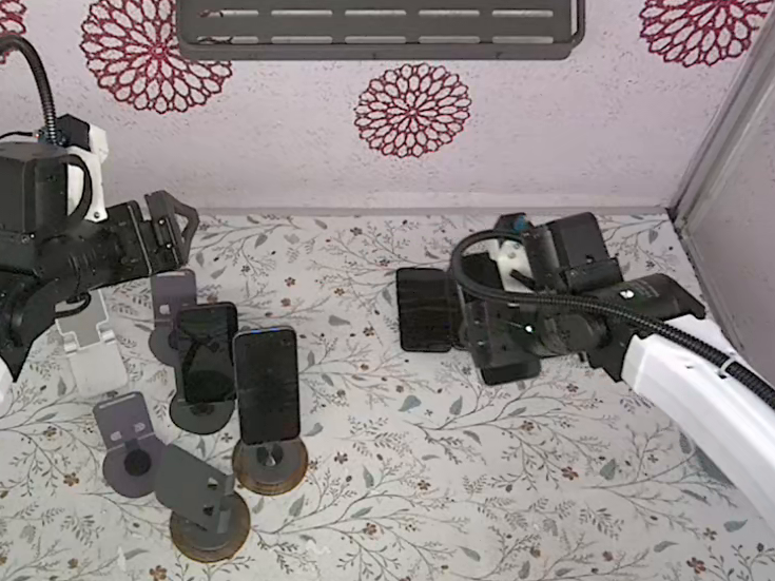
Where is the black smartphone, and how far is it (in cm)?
(424, 321), 110.2 cm
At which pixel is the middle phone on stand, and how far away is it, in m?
(270, 359), 0.868 m
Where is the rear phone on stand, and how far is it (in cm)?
(207, 335), 106.9 cm
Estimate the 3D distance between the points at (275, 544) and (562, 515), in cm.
34.0
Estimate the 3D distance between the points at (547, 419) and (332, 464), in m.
0.287
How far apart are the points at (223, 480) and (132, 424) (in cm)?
12.9
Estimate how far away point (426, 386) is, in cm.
104.1
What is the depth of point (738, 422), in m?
0.510
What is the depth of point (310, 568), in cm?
88.7
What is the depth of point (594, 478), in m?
0.958
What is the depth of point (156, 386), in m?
1.043
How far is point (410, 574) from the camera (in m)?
0.879
